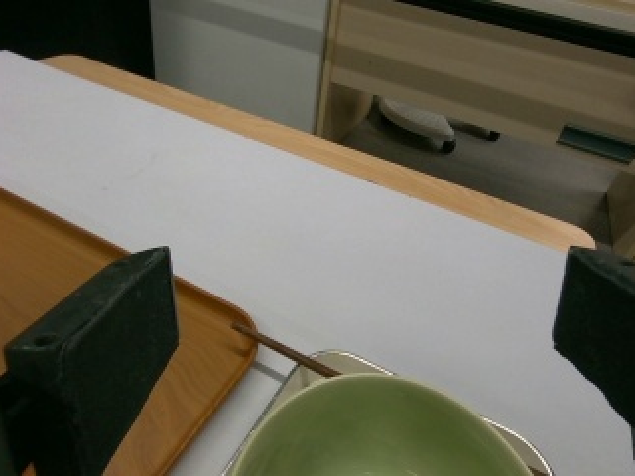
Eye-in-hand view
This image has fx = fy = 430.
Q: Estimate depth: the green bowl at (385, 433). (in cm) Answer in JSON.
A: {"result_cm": 20.1}
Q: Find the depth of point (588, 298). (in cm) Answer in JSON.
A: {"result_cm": 7.8}
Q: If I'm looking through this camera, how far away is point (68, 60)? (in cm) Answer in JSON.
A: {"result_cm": 65.7}
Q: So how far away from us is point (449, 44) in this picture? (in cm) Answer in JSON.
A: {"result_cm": 128.3}
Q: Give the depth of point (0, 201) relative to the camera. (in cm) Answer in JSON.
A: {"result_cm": 35.1}
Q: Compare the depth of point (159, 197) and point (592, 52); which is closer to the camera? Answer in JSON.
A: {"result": "point (159, 197)"}
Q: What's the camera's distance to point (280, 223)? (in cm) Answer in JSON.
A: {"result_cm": 38.0}
